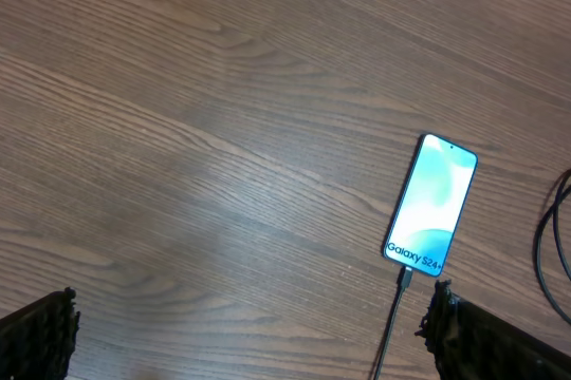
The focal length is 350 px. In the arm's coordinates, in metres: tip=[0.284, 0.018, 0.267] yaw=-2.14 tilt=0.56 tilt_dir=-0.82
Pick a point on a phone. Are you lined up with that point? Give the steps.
Phone: pixel (429, 206)
Going straight down, the gripper lands at: (200, 243)
Gap right in the image ≈ 0.264 m
Gap up in the image ≈ 0.044 m
Image right, in the arm's axes = (cos(yaw), sin(yaw)) = (cos(-2.14), sin(-2.14)) = (-0.539, -0.842)
Image up, in the arm's axes = (-sin(yaw), cos(yaw)) = (0.842, -0.539)
Move = gap right × image right + gap up × image up = 0.264 × (-0.539, -0.842) + 0.044 × (0.842, -0.539) = (-0.105, -0.246) m
New position = tip + move = (0.284, 0.018) + (-0.105, -0.246) = (0.179, -0.228) m
Distance to move = √((-0.105)² + (-0.246)²) = 0.267 m
Lined up (within 0.02 m)? 0.267 ≥ 0.02, so no
